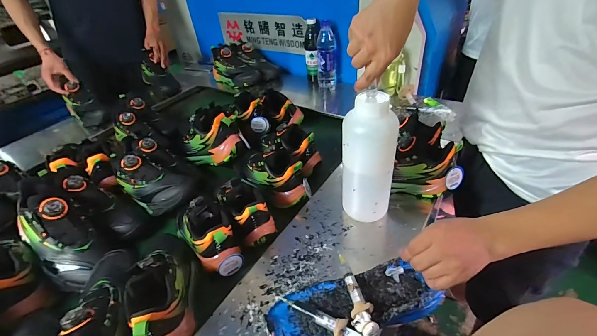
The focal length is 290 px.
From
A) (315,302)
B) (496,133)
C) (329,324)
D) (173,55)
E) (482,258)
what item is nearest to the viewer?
(482,258)

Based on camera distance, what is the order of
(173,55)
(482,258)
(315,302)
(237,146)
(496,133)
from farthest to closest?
1. (173,55)
2. (237,146)
3. (496,133)
4. (315,302)
5. (482,258)

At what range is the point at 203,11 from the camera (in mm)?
1289

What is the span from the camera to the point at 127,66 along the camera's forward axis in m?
1.176

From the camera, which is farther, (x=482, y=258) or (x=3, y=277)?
(x=3, y=277)

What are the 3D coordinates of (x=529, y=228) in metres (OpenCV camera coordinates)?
(0.277, 0.072, 0.353)

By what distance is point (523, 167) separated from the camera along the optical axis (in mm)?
523

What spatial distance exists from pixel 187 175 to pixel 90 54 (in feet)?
2.863

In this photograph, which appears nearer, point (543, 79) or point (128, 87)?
point (543, 79)

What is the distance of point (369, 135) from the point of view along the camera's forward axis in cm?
47.3

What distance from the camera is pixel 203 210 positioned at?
1.822ft

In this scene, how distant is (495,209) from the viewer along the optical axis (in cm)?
60.5

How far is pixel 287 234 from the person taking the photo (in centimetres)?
58.5

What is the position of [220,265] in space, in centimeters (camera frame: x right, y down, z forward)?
(-14.0, 17.5, 53.2)

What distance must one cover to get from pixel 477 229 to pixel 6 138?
1.702 metres

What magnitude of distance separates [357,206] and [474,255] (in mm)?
236

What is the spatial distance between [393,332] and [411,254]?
0.743 m

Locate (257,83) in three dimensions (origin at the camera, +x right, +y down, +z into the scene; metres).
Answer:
(-0.162, -0.337, 1.175)

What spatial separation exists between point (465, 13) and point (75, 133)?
6.509ft

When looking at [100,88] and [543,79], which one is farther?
[100,88]

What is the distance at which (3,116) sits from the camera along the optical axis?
1.213 m

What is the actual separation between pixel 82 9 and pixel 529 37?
1.359 metres

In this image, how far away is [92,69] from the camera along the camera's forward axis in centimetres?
117.6
